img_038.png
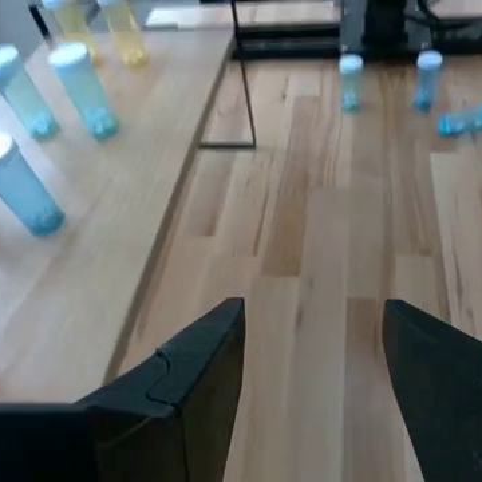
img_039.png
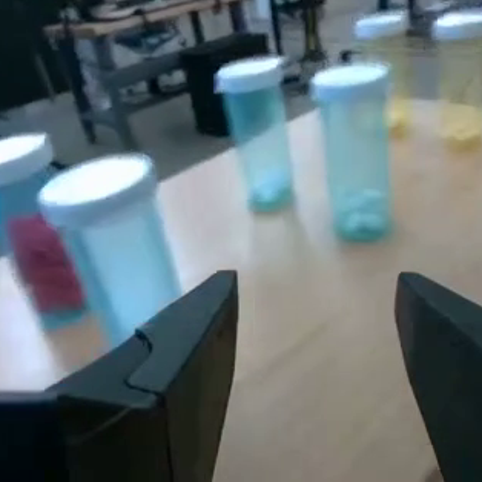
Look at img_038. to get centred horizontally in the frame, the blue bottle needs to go right.
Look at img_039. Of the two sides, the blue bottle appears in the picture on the right.
